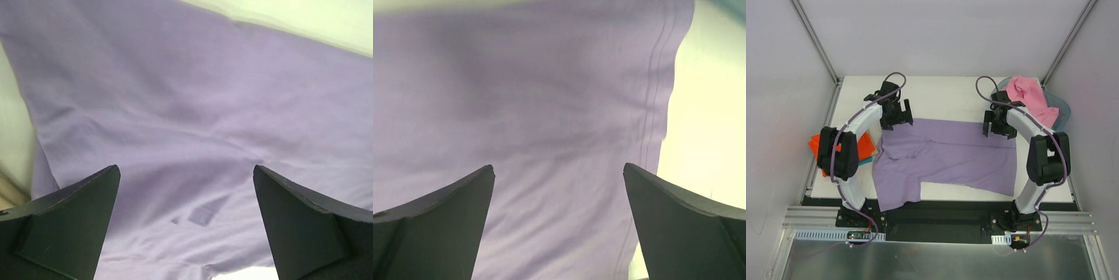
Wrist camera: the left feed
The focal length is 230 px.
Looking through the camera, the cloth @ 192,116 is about 0.205 m away.
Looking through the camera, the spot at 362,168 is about 0.309 m away.
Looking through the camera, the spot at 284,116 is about 0.231 m away.
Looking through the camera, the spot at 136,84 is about 0.180 m away.
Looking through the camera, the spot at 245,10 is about 0.175 m away.
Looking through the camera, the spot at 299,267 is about 0.089 m away.
